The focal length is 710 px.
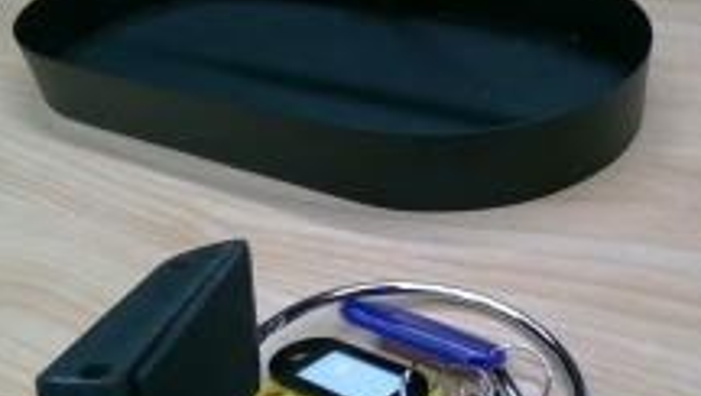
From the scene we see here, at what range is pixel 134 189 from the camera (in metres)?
0.27

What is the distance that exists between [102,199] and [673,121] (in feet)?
0.70

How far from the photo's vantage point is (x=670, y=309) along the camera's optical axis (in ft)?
0.60

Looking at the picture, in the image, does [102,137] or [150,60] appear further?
[150,60]

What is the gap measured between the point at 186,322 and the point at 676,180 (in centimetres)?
19.7

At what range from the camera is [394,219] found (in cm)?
23.3

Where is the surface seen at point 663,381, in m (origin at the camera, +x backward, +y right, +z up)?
(-0.163, 0.078, -0.045)

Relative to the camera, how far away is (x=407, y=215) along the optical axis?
234mm

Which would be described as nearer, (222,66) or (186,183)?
(186,183)

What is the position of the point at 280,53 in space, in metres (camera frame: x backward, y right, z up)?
(-0.352, -0.032, 0.068)

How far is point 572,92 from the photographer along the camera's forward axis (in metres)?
0.28

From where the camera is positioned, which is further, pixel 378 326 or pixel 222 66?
pixel 222 66

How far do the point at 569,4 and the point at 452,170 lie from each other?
0.14 metres

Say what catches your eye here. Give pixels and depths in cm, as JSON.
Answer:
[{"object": "black oval tray", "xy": [478, 154], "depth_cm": 21.7}]

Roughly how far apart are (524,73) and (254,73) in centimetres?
12.3

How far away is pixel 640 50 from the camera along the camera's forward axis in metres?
0.26

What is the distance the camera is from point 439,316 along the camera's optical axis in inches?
7.59

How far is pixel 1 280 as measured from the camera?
9.32 inches
